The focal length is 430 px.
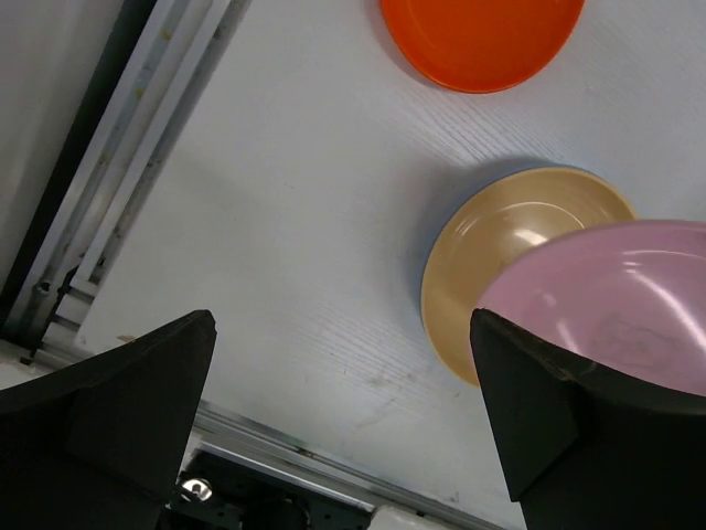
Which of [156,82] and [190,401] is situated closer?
[190,401]

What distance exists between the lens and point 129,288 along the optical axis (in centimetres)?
34.5

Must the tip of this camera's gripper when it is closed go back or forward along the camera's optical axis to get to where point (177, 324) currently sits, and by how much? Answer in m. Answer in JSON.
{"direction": "back", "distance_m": 0.024}

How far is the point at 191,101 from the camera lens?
30.8 centimetres

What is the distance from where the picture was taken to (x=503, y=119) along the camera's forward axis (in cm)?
34.0

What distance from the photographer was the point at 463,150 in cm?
34.4

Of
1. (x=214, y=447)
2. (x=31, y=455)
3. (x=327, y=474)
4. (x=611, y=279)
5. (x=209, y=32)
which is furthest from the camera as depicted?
(x=327, y=474)

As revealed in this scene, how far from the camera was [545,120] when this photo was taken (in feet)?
1.131

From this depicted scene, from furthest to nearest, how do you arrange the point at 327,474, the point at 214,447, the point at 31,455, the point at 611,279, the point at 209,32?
the point at 327,474 → the point at 214,447 → the point at 209,32 → the point at 611,279 → the point at 31,455

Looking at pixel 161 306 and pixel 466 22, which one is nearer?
pixel 466 22

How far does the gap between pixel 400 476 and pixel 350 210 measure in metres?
0.290

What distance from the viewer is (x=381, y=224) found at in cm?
35.5

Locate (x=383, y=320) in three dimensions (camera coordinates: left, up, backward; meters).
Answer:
(-0.024, -0.044, -0.386)

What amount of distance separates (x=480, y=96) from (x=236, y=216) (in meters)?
0.211

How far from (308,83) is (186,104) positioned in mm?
89

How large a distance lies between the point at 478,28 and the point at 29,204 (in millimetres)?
372

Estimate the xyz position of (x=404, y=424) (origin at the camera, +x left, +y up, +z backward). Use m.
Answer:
(-0.048, -0.152, -0.429)

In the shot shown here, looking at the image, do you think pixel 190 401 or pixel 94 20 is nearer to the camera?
pixel 190 401

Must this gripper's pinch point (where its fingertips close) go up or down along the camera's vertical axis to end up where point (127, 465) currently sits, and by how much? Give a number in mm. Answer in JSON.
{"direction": "down", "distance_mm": 26}

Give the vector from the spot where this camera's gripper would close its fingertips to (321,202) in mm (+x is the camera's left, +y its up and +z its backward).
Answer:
(22, 71, -193)

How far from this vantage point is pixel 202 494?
1.377 feet

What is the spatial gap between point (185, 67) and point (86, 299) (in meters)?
0.202

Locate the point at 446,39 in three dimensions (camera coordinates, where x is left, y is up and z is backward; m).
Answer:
(-0.065, 0.167, -0.308)

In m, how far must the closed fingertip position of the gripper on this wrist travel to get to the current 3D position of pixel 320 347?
0.244

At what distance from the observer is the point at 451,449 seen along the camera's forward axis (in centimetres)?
44.9

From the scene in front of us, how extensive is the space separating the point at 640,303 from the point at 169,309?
1.122 feet

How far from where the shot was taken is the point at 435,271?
1.136 feet
